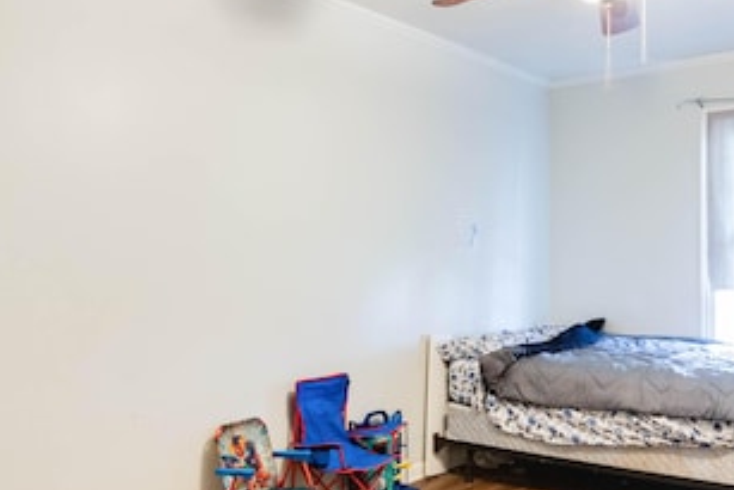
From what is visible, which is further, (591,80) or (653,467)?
(591,80)

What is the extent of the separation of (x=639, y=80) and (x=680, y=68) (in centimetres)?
29

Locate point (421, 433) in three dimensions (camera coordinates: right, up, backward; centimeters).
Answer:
(33, -110, -430)

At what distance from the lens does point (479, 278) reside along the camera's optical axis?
477cm

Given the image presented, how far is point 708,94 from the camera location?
4.80 meters

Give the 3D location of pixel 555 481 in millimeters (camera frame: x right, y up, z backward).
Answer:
(1096, -1370, -4183)

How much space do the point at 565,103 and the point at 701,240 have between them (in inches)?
56.2

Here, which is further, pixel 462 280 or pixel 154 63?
pixel 462 280

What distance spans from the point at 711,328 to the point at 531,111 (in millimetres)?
1964

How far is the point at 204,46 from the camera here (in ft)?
10.8

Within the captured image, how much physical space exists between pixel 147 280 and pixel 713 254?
11.7ft

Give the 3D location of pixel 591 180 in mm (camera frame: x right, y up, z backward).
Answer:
(1630, 461, -5324)

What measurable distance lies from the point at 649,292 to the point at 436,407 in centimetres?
181

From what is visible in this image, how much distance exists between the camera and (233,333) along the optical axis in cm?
336

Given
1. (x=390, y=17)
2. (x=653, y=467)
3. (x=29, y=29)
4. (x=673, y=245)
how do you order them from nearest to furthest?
(x=29, y=29), (x=653, y=467), (x=390, y=17), (x=673, y=245)

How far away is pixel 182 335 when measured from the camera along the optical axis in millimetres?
3173

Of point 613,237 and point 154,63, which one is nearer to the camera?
point 154,63

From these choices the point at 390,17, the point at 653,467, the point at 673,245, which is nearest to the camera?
the point at 653,467

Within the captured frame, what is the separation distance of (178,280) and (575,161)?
10.8ft

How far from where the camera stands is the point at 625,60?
4907mm

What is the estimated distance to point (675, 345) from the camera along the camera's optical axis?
4.48 metres

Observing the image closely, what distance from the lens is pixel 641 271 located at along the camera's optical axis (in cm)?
506

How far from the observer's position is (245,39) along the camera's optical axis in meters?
3.47
